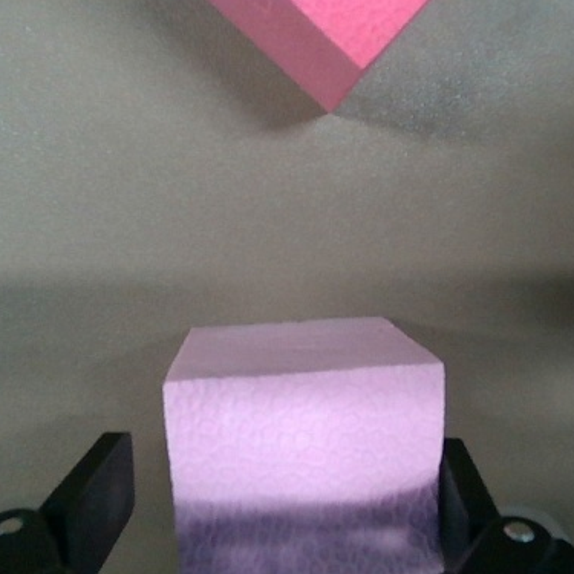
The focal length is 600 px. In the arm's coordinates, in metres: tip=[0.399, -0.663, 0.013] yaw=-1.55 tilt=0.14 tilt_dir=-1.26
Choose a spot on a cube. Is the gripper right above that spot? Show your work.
Cube: at (306, 426)
Spot straight below the gripper: (282, 474)
Offset right in the picture ≈ 0.004 m
Offset up in the picture ≈ 0.027 m
Picture right, in the arm's axes = (cos(yaw), sin(yaw)) = (cos(-1.55), sin(-1.55)) = (0.021, -1.000)
Picture up, in the arm's axes = (-sin(yaw), cos(yaw)) = (1.000, 0.021)
Move = offset right × picture right + offset up × picture up = 0.004 × (0.021, -1.000) + 0.027 × (1.000, 0.021) = (0.027, -0.003) m
New position = tip + move = (0.399, -0.663) + (0.027, -0.003) = (0.426, -0.666) m
Distance to move = √(0.027² + (-0.003)²) = 0.027 m
Lined up (within 0.02 m)? 0.027 ≥ 0.02, so no
